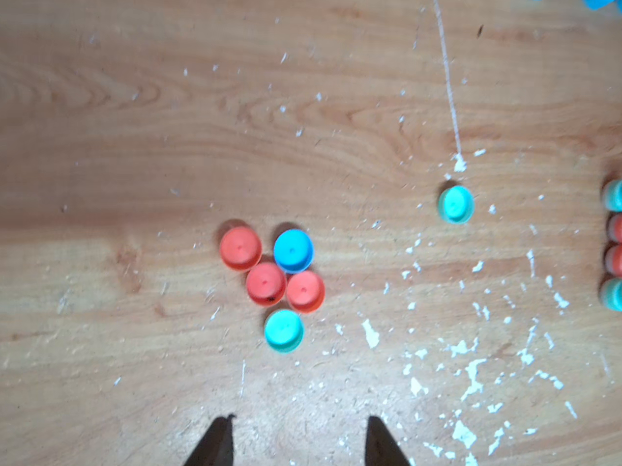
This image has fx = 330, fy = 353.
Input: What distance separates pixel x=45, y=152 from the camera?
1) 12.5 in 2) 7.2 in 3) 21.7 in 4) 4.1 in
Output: 2
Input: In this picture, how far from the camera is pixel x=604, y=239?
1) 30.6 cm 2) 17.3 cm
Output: 1
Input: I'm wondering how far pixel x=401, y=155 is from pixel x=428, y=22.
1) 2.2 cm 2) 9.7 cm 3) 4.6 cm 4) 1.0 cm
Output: 2
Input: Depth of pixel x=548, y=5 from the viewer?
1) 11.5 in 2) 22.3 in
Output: 1
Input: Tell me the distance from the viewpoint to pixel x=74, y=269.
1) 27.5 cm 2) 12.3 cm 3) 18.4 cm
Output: 3
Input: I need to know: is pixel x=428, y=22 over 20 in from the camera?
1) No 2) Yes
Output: 1
